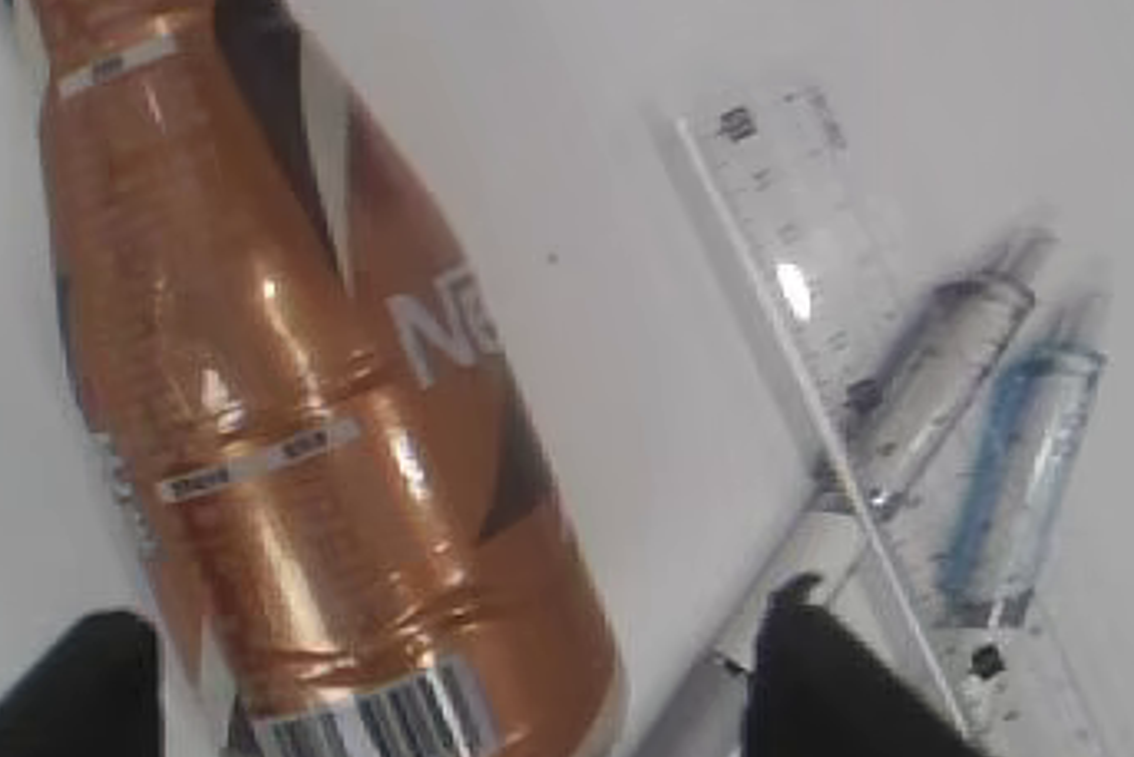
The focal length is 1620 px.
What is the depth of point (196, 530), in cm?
20.1
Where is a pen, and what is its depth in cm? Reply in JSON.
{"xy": [967, 325], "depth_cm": 27.6}
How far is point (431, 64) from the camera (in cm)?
26.1
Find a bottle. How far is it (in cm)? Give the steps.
Position in the image: (299, 398)
Opposite edges: (61, 313), (415, 175)
Size in pixels = √((415 - 61)² + (313 - 175)²) = 380 px
Actual size ≈ 4.9 cm
Distance from the camera = focal length · actual size / size in pixels = 1620 · 4.9 / 380 = 20.9 cm
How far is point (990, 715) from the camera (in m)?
0.279
